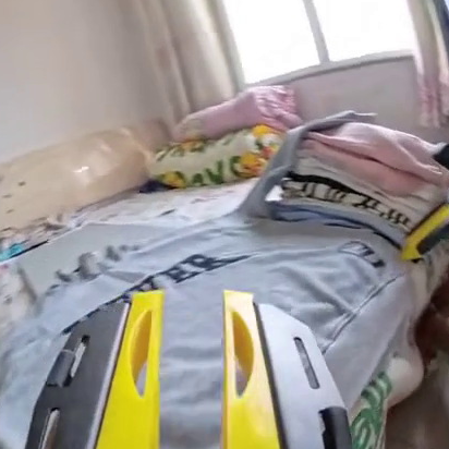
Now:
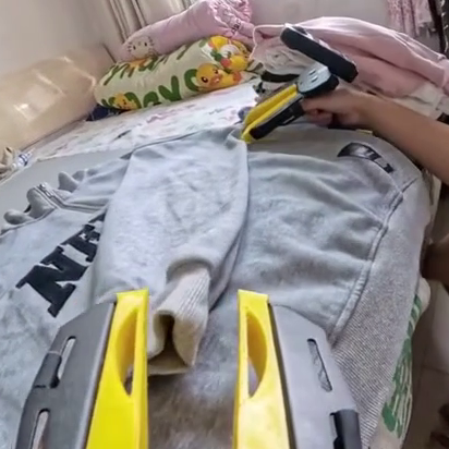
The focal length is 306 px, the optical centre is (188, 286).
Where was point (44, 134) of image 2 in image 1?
[98, 199]
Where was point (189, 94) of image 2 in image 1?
[231, 179]
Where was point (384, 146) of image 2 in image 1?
[381, 243]
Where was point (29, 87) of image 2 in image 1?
[90, 153]
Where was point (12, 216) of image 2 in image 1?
[62, 274]
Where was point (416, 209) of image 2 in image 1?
[395, 300]
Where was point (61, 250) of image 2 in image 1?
[101, 310]
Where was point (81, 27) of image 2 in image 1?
[141, 104]
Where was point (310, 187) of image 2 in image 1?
[303, 280]
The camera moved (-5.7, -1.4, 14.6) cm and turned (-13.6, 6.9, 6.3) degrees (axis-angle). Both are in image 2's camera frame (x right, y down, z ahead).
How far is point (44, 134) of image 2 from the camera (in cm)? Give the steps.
In image 1: (98, 199)
Lens distortion: too large to triangulate
Depth by eye ≈ 326.7 cm
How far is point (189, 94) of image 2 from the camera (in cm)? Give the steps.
In image 1: (231, 179)
Lens distortion: too large to triangulate
Depth by eye ≈ 227.4 cm
